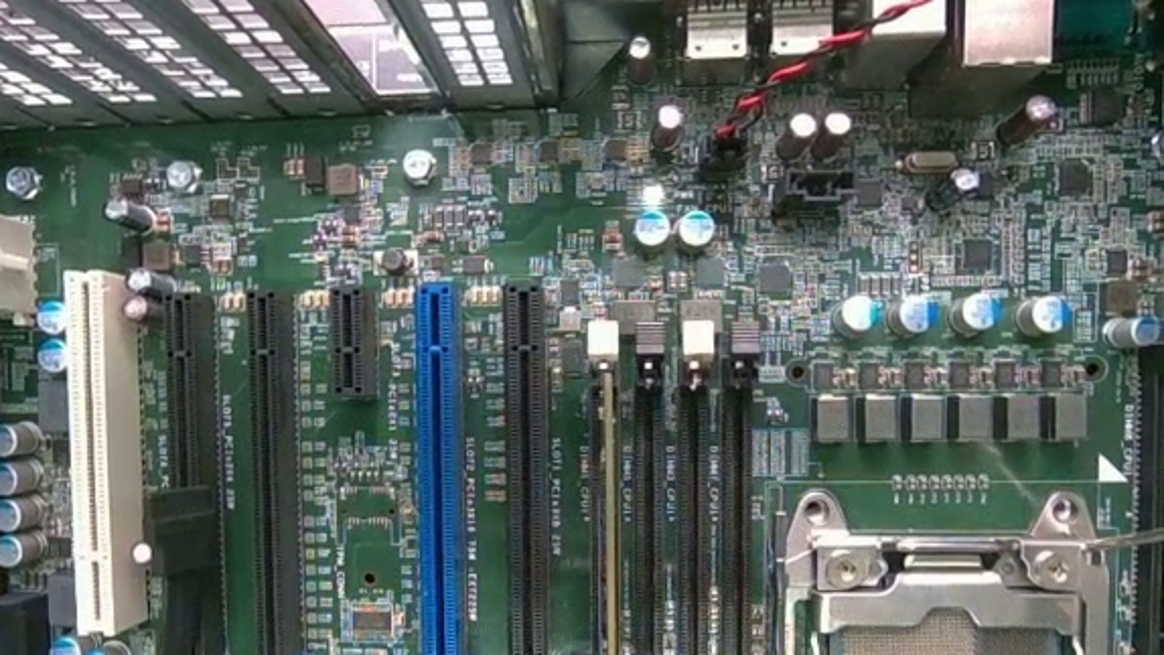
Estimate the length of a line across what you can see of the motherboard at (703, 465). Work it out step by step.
True size ≈ 26.6 cm
Edges: (43, 484), (1136, 454)
Size in pixels = sqrt((1136 - 43)^2 + (484 - 454)^2) = 1093 px
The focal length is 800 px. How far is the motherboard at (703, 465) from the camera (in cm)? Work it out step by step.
Distance = focal length * true size / size in pixels = 800 * 26.6 / 1093 = 19.5 cm
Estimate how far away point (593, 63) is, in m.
0.188
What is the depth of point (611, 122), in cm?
18.9
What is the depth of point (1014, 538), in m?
0.183
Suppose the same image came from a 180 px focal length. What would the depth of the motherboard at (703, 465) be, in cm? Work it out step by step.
Distance = focal length * true size / size in pixels = 180 * 26.6 / 1093 = 4.4 cm
